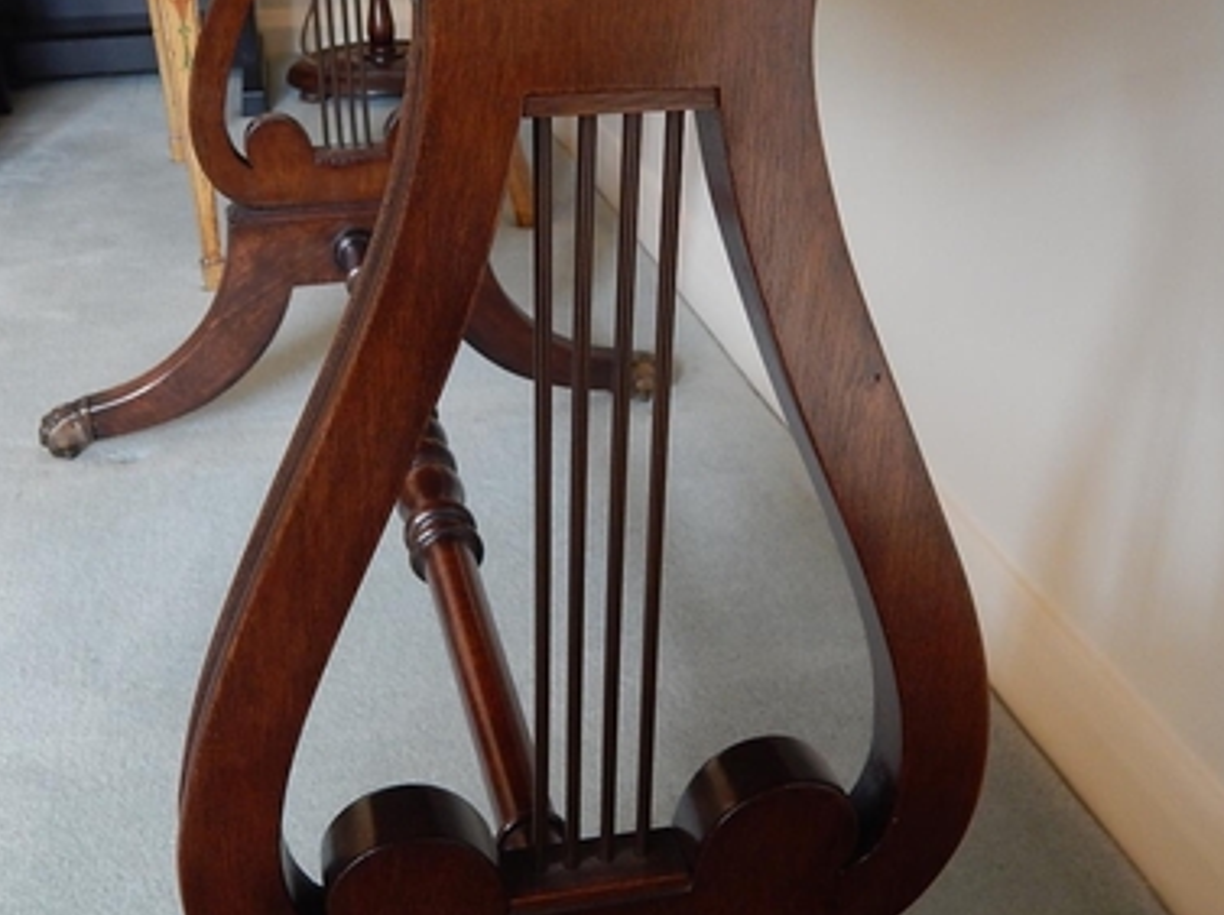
**Question:** Report the depth value at the vertical brass rod at [543, 468].
**Answer:** 74 centimeters

**Question:** How far off is the mahogany lyre-shaped table support at [647, 53] from whoever took this picture?
**Answer:** 67 centimeters

**Question:** does point [1089, 858] exceed 70 centimeters in distance from the camera
(yes/no)
**Answer:** yes

**Question:** What distance is there between the mahogany lyre-shaped table support at [647, 53] and the vertical brass rod at [543, 468]?
**Answer:** 16 centimeters

**Question:** the depth at point [1180, 504]?
**Answer:** 97 centimeters

**Question:** How much further away from here is point [1180, 264] than point [508, 8]?
**Answer:** 30 centimeters

